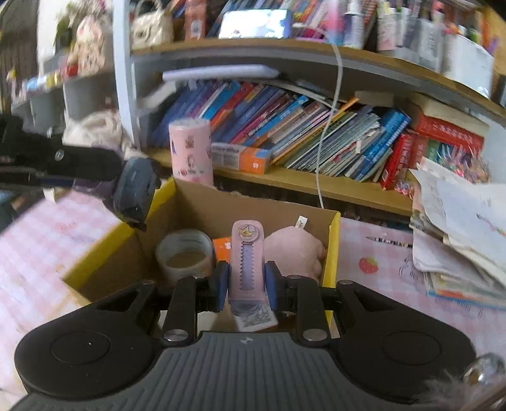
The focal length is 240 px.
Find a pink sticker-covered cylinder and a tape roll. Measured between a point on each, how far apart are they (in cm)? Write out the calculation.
Pink sticker-covered cylinder: pixel (190, 134), depth ≈ 40.4 cm
Tape roll: pixel (183, 242), depth ≈ 35.7 cm
Difference across the image ≈ 18.6 cm
Depth difference = 40.4 − 35.7 = 4.7 cm
Straight-line distance = √(difference across the image² + depth difference²) = √(18.6² + 4.7²) = 19.2 cm
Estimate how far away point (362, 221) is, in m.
0.497
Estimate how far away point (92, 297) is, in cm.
20.8
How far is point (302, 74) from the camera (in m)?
0.492
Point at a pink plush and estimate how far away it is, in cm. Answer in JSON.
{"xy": [296, 251], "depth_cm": 25.4}
